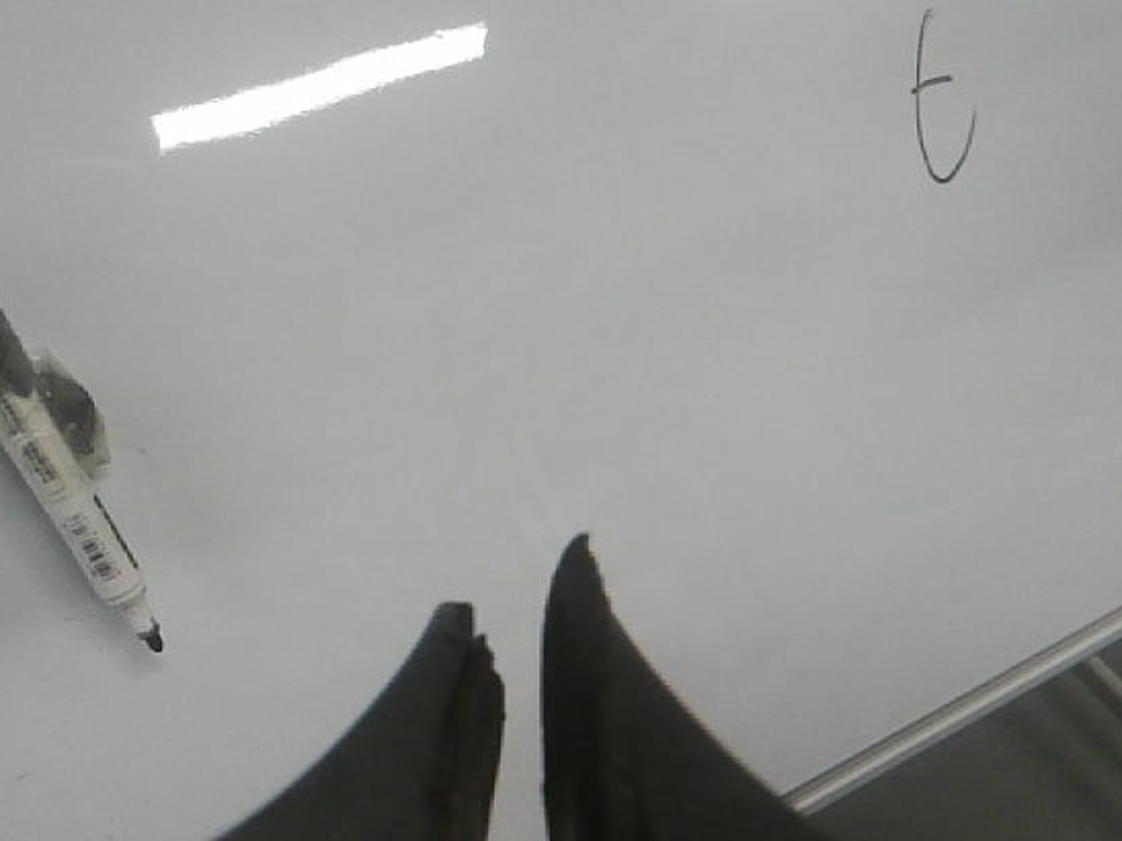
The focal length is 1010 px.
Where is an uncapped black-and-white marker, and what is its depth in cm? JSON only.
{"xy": [48, 470], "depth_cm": 30.1}
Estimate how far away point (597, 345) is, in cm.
38.3
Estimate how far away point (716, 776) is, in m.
0.08
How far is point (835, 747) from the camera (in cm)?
45.6
